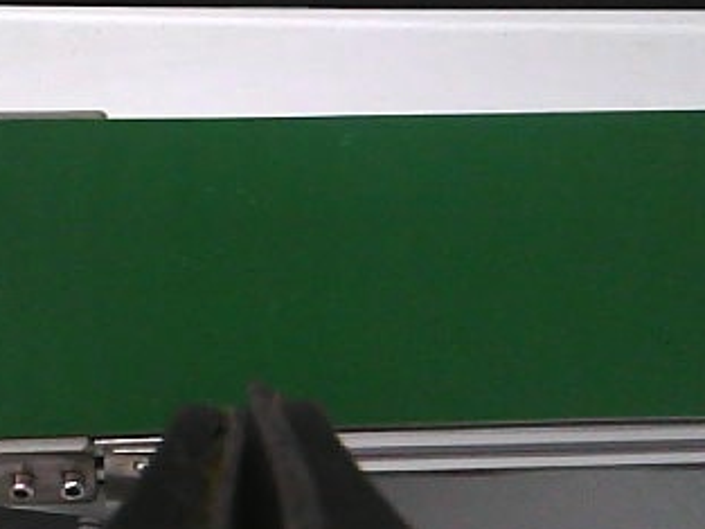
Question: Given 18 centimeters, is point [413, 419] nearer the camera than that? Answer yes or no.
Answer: no

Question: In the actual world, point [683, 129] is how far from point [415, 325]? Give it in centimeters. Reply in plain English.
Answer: The actual distance between point [683, 129] and point [415, 325] is close to 15.8 centimeters.

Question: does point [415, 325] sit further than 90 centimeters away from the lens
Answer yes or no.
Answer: no

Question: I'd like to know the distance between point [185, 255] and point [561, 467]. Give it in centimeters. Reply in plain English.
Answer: Measured in 3D, the distance from point [185, 255] to point [561, 467] is 14.0 centimeters.

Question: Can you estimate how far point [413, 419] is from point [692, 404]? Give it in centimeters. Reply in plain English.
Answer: The actual distance between point [692, 404] and point [413, 419] is close to 8.8 centimeters.

